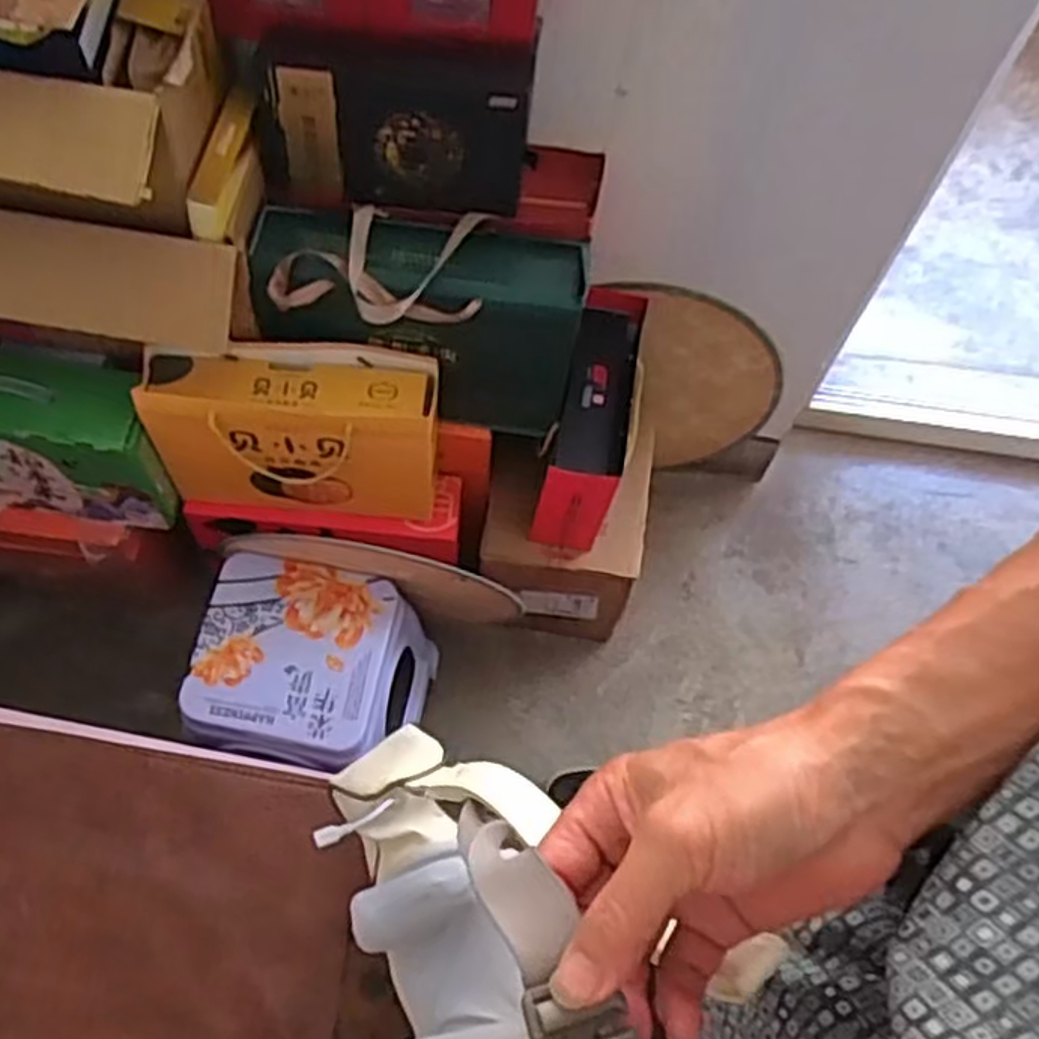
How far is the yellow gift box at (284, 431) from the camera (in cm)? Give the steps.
Endpoints: (135, 412), (438, 433)
Real size ≈ 38.4 cm
Size in the image = √((438 - 135)² + (433 - 412)²) = 304 px
Focal length ≈ 960 px
Distance from the camera = focal length · real size / size in the image = 960 · 38.4 / 304 = 121.3 cm
